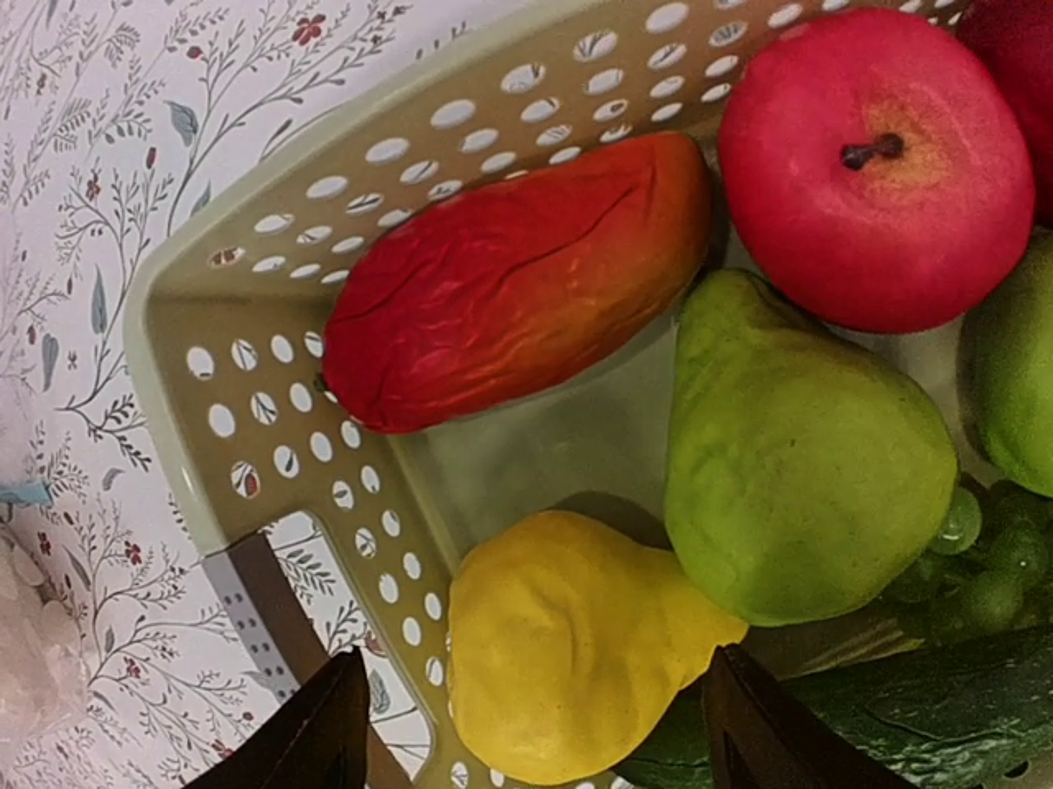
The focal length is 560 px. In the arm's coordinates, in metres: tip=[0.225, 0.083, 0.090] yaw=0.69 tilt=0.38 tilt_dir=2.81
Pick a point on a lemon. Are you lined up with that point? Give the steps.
Lemon: pixel (560, 656)
Going straight down, the gripper lands at: (558, 616)
Offset right in the picture ≈ 0.001 m
Offset up in the picture ≈ -0.008 m
Picture right, in the arm's axes = (cos(yaw), sin(yaw)) = (cos(0.69), sin(0.69)) = (0.771, 0.637)
Picture up, in the arm's axes = (-sin(yaw), cos(yaw)) = (-0.637, 0.771)
Move = offset right * picture right + offset up * picture up = 0.001 * (0.771, 0.637) + (-0.008) * (-0.637, 0.771) = (0.006, -0.006) m
Goal = tip + move = (0.225, 0.083) + (0.006, -0.006) = (0.231, 0.077) m
Length of the move = sqrt(0.006^2 + (-0.006)^2) = 0.008 m
Lined up (within 0.02 m)? 0.008 < 0.02, so yes
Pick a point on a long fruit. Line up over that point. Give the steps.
Long fruit: pixel (510, 280)
Going straight down, the gripper lands at: (558, 616)
Offset right in the picture ≈ -0.010 m
Offset up in the picture ≈ 0.073 m
Picture right, in the arm's axes = (cos(yaw), sin(yaw)) = (cos(0.69), sin(0.69)) = (0.771, 0.637)
Picture up, in the arm's axes = (-sin(yaw), cos(yaw)) = (-0.637, 0.771)
Move = offset right * picture right + offset up * picture up = -0.010 * (0.771, 0.637) + 0.073 * (-0.637, 0.771) = (-0.054, 0.050) m
Goal = tip + move = (0.225, 0.083) + (-0.054, 0.050) = (0.171, 0.133) m
Length of the move = sqrt((-0.054)^2 + 0.050^2) = 0.074 m
Lined up already (within 0.02 m)? 0.074 >= 0.02, so no
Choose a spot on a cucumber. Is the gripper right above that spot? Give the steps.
Cucumber: pixel (922, 707)
Going straight down, the gripper lands at: (558, 616)
Offset right in the picture ≈ 0.087 m
Offset up in the picture ≈ -0.023 m
Picture right, in the arm's axes = (cos(yaw), sin(yaw)) = (cos(0.69), sin(0.69)) = (0.771, 0.637)
Picture up, in the arm's axes = (-sin(yaw), cos(yaw)) = (-0.637, 0.771)
Move = offset right * picture right + offset up * picture up = 0.087 * (0.771, 0.637) + (-0.023) * (-0.637, 0.771) = (0.082, 0.038) m
Goal = tip + move = (0.225, 0.083) + (0.082, 0.038) = (0.307, 0.121) m
Length of the move = sqrt(0.082^2 + 0.038^2) = 0.090 m
Lined up (within 0.02 m)? 0.090 >= 0.02, so no
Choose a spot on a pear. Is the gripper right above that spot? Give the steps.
Pear: pixel (788, 461)
Going straight down, the gripper lands at: (558, 616)
Offset right in the picture ≈ 0.046 m
Offset up in the picture ≈ 0.037 m
Picture right, in the arm's axes = (cos(yaw), sin(yaw)) = (cos(0.69), sin(0.69)) = (0.771, 0.637)
Picture up, in the arm's axes = (-sin(yaw), cos(yaw)) = (-0.637, 0.771)
Move = offset right * picture right + offset up * picture up = 0.046 * (0.771, 0.637) + 0.037 * (-0.637, 0.771) = (0.012, 0.058) m
Goal = tip + move = (0.225, 0.083) + (0.012, 0.058) = (0.237, 0.141) m
Length of the move = sqrt(0.012^2 + 0.058^2) = 0.059 m
Lined up (within 0.02 m)? 0.059 >= 0.02, so no
